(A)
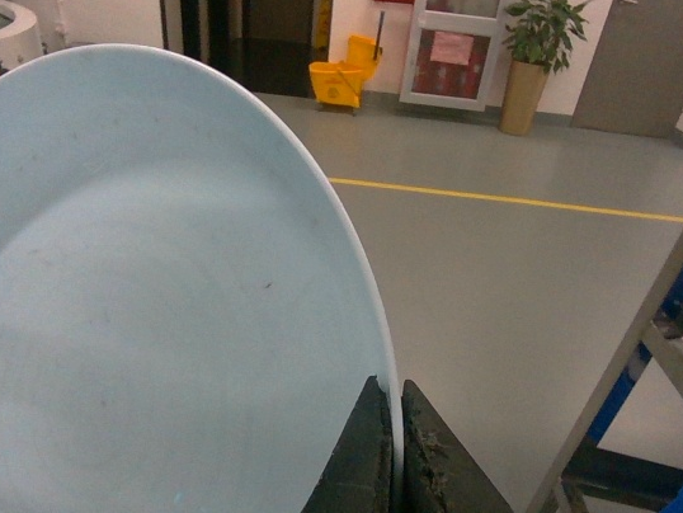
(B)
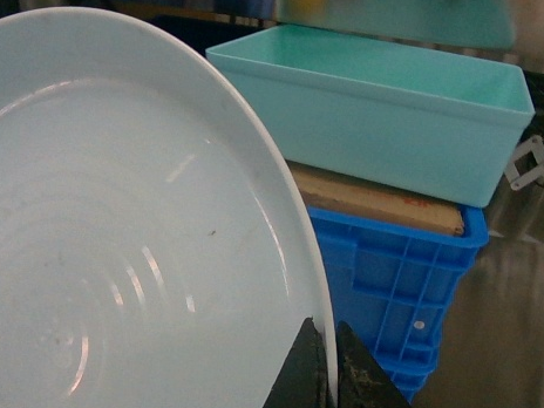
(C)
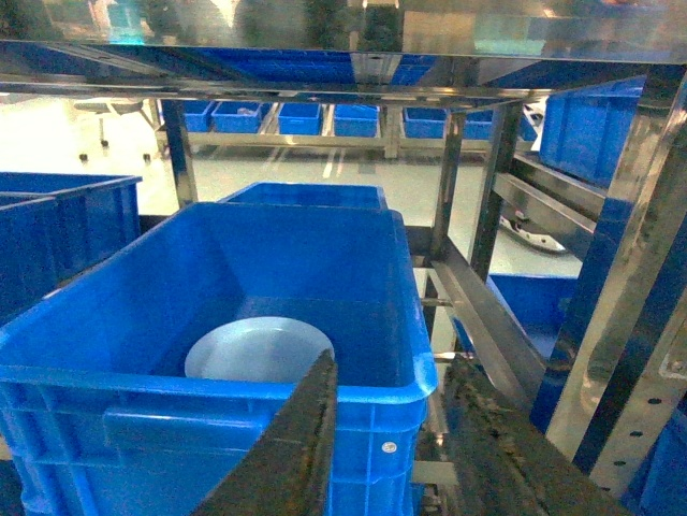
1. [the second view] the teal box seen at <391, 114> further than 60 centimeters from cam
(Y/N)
N
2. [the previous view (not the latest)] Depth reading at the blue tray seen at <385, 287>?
The camera is separated from the blue tray seen at <385, 287> by 44.2 centimeters.
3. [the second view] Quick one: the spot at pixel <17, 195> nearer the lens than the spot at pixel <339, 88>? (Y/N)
Y
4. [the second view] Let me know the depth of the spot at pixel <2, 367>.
The distance between the lens and the spot at pixel <2, 367> is 13.3 centimeters.
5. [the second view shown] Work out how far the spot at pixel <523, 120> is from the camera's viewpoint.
The spot at pixel <523, 120> is at a depth of 40.5 centimeters.
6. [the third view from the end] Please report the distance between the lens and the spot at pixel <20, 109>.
Along the camera's viewing axis, the spot at pixel <20, 109> is 14.2 centimeters out.
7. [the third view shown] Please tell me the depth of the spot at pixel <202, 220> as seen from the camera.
Looking through the camera, the spot at pixel <202, 220> is about 68.0 centimeters away.
